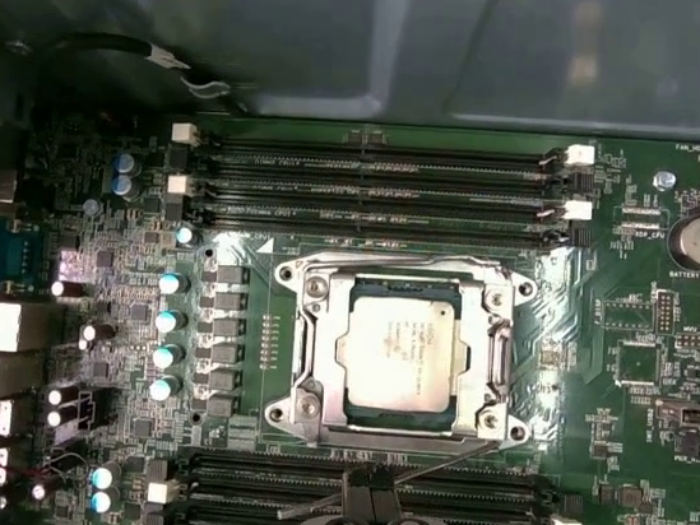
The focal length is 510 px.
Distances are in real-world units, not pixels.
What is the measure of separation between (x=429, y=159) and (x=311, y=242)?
56mm

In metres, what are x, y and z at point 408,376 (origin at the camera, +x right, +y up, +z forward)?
(0.022, -0.043, 0.191)

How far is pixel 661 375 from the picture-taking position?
0.198m

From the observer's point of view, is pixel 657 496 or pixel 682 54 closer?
pixel 682 54

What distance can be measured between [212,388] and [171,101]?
114 millimetres

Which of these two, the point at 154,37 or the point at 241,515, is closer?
the point at 154,37

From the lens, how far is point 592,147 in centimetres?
18.7

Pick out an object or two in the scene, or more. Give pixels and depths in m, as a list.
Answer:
- cpu [406, 356]: 0.191 m

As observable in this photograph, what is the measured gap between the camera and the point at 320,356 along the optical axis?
193mm

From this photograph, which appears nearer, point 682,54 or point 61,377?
point 682,54

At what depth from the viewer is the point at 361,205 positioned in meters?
0.200

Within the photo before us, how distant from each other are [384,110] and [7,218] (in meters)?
0.156

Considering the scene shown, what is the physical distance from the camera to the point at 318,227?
0.202 m

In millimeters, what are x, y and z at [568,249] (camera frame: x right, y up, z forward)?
(86, 5, 202)

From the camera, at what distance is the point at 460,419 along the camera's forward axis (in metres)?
0.190

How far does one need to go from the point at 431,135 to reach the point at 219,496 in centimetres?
16.5

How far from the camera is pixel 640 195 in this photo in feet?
0.669

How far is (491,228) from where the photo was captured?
0.661 feet
